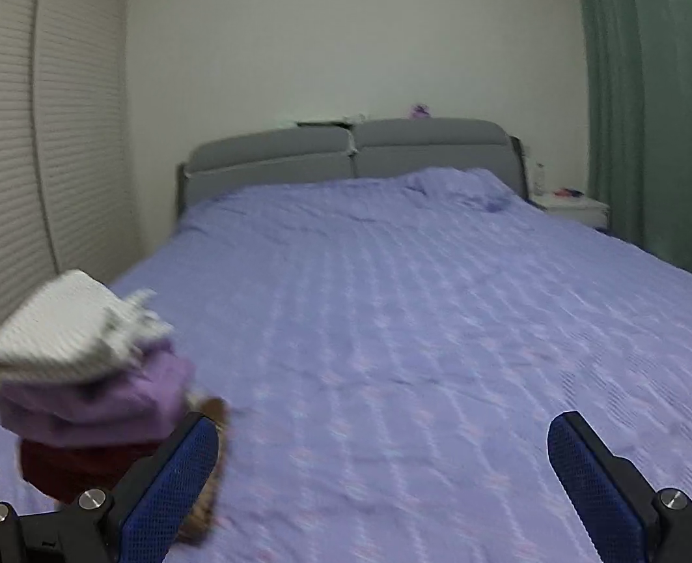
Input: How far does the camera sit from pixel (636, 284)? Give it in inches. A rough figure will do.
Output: About 29 inches.
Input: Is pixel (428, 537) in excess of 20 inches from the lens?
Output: No.
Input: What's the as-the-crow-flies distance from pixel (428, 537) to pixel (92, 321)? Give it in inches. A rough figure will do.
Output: About 14 inches.
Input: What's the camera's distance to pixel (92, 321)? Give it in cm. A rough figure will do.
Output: About 27 centimetres.
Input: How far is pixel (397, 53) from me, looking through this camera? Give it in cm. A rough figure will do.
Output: About 195 centimetres.
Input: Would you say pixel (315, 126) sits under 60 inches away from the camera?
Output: No.
